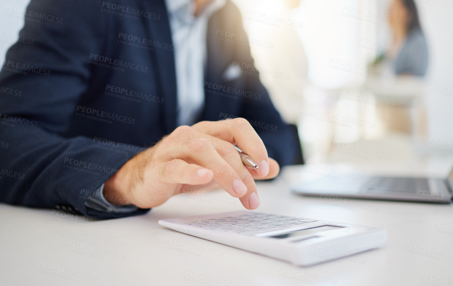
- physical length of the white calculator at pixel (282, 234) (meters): 0.173
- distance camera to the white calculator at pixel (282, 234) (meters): 0.307
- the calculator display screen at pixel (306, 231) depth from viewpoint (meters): 0.314
